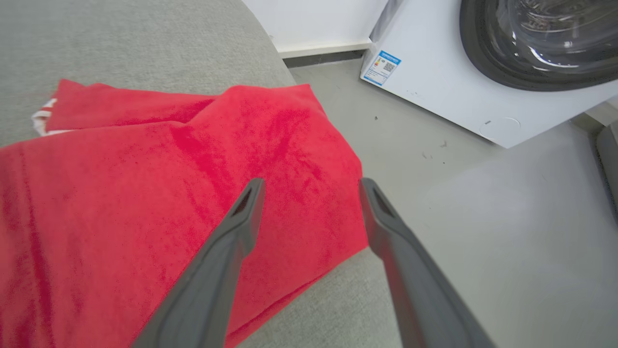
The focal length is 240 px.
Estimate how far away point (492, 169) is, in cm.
91.3
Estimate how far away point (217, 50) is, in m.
0.237
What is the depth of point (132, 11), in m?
0.224
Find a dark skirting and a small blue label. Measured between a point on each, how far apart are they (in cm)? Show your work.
Dark skirting: at (323, 57), depth ≈ 84.0 cm
Small blue label: at (382, 68), depth ≈ 85.1 cm
Offset in the image plane ≈ 21.7 cm
Depth offset = 85.1 - 84.0 = 1.1 cm
Total distance = √(offset in the image plane² + depth offset²) = √(21.7² + 1.1²) = 21.7 cm
